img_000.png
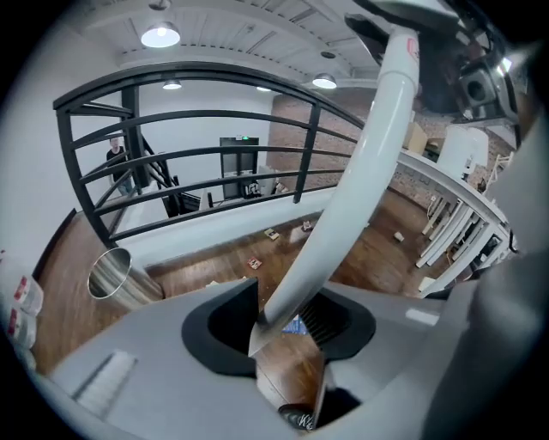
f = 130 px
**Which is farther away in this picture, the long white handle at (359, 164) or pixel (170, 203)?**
Ranking the long white handle at (359, 164) and pixel (170, 203) by depth, the farther comes out as pixel (170, 203).

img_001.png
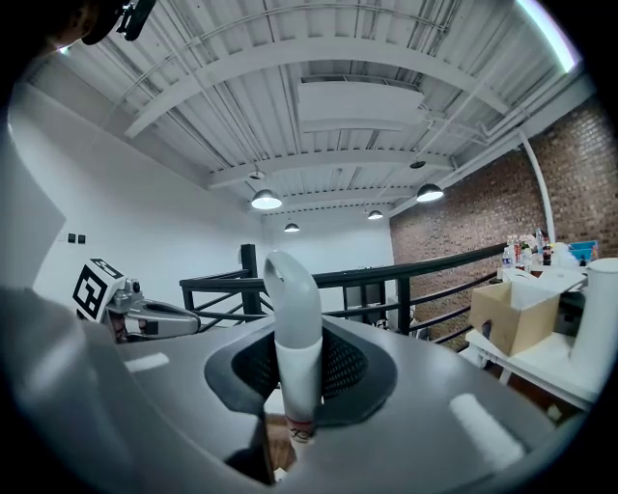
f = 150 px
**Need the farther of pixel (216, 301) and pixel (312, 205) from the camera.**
In terms of distance to the camera, between pixel (216, 301) and pixel (312, 205) the larger belongs to pixel (312, 205).

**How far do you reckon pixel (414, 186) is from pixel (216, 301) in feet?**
The estimated distance from pixel (216, 301) to pixel (414, 186) is 19.3 ft.

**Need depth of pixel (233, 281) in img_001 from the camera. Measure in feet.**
The depth at pixel (233, 281) in img_001 is 2.6 ft.

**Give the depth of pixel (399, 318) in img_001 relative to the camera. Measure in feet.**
The estimated depth of pixel (399, 318) in img_001 from the camera is 2.4 ft.

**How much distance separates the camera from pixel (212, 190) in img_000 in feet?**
Pixel (212, 190) in img_000 is at a depth of 18.2 ft.

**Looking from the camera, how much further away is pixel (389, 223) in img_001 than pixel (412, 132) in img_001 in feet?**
The range offset of pixel (389, 223) in img_001 beyond pixel (412, 132) in img_001 is 13.1 ft.

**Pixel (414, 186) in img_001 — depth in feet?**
Pixel (414, 186) in img_001 lies at roughly 13.4 ft from the camera.

